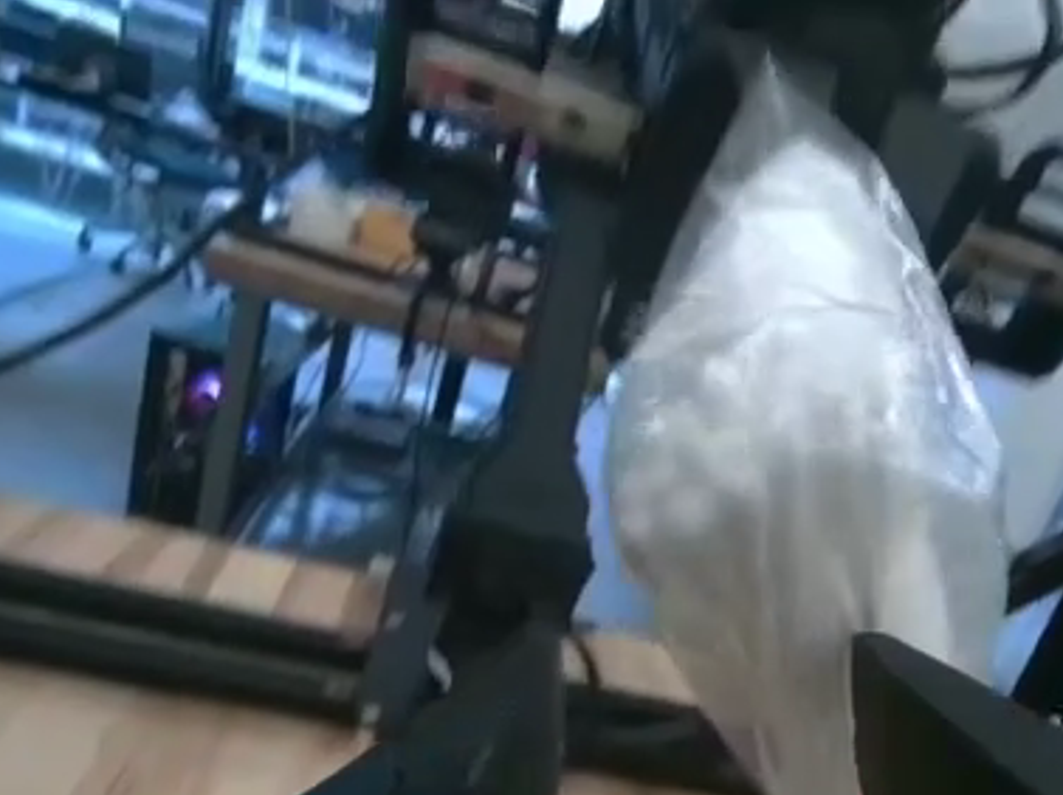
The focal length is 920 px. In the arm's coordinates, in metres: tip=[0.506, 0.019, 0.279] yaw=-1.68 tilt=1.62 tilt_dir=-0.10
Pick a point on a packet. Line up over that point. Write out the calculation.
Packet: pixel (802, 506)
Where the gripper would land: below the image
Gap right in the image ≈ 0.007 m
Gap up in the image ≈ 0.017 m
Image right, in the arm's axes = (cos(yaw), sin(yaw)) = (cos(-1.68), sin(-1.68)) = (-0.109, -0.994)
Image up, in the arm's axes = (-sin(yaw), cos(yaw)) = (0.994, -0.109)
Move = gap right · image right + gap up · image up = 0.007 · (-0.109, -0.994) + 0.017 · (0.994, -0.109) = (0.016, -0.009) m
New position = tip + move = (0.506, 0.019) + (0.016, -0.009) = (0.522, 0.010) m
Length of the move = √(0.016² + (-0.009)²) = 0.018 m
Lined up before the move (within 0.02 m)? 0.018 < 0.02, so yes
